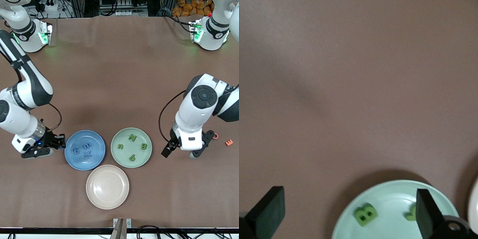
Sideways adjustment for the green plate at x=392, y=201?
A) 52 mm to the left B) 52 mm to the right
B)
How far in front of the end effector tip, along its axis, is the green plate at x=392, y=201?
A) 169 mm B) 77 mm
A)
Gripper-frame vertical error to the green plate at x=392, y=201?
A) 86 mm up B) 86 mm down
B)
